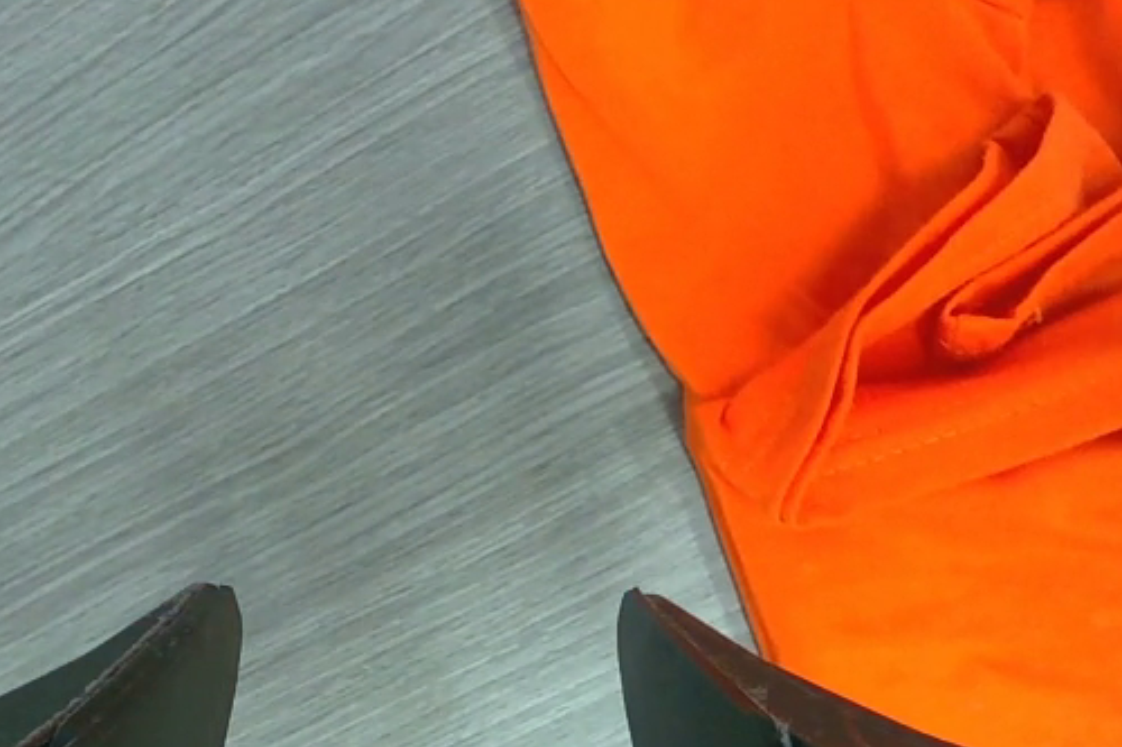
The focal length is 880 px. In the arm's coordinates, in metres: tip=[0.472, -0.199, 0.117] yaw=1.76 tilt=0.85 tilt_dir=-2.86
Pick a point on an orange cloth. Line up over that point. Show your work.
Orange cloth: pixel (871, 180)
Where the gripper would land: (467, 557)
Error right in the image ≈ 0.102 m
Error up in the image ≈ 0.096 m
Image right, in the arm's axes = (cos(yaw), sin(yaw)) = (cos(1.76), sin(1.76)) = (-0.188, 0.982)
Image up, in the arm's axes = (-sin(yaw), cos(yaw)) = (-0.982, -0.188)
Move = error right × image right + error up × image up = 0.102 × (-0.188, 0.982) + 0.096 × (-0.982, -0.188) = (-0.113, 0.082) m
Goal = tip + move = (0.472, -0.199) + (-0.113, 0.082) = (0.359, -0.117) m
Length of the move = √((-0.113)² + 0.082²) = 0.140 m
Already lined up (within 0.02 m)? 0.140 ≥ 0.02, so no
